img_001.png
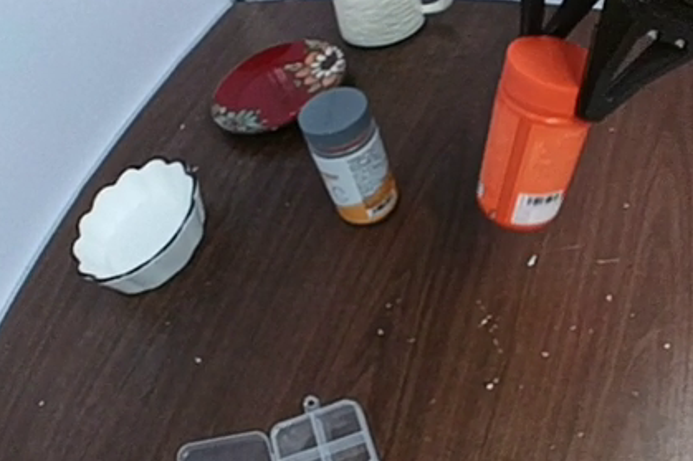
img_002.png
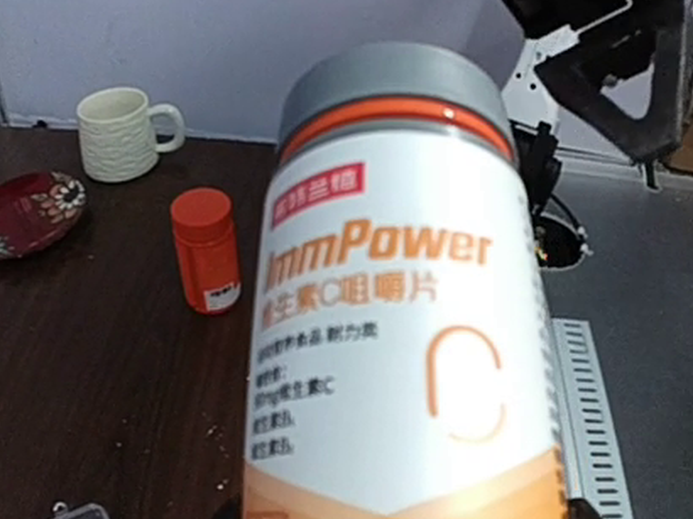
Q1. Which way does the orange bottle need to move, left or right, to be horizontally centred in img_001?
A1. left

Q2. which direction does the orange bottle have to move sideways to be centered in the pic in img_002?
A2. right

